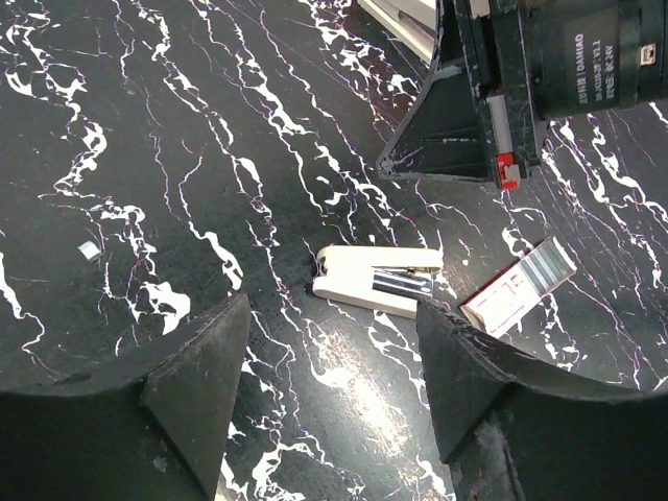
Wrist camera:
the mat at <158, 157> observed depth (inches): 13.2
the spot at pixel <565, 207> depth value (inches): 16.4
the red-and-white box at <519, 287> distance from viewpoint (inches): 14.4
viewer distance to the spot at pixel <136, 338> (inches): 11.6
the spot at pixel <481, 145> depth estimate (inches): 8.5
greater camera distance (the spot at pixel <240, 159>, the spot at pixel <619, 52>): spot at pixel <240, 159>
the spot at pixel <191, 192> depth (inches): 13.2
